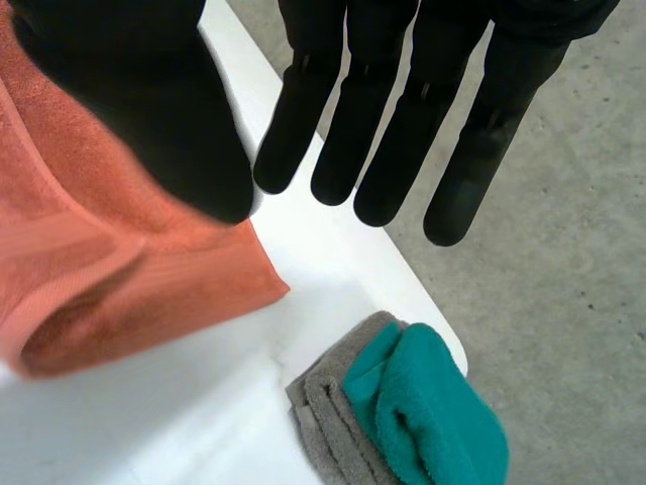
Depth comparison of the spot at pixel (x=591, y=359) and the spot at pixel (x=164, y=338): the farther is the spot at pixel (x=591, y=359).
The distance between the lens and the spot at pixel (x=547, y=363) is 0.652 metres.
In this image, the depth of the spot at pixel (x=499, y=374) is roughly 0.697 metres.
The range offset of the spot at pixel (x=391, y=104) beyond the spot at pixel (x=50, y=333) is 0.386 metres.
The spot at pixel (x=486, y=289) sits 0.665 metres from the camera.
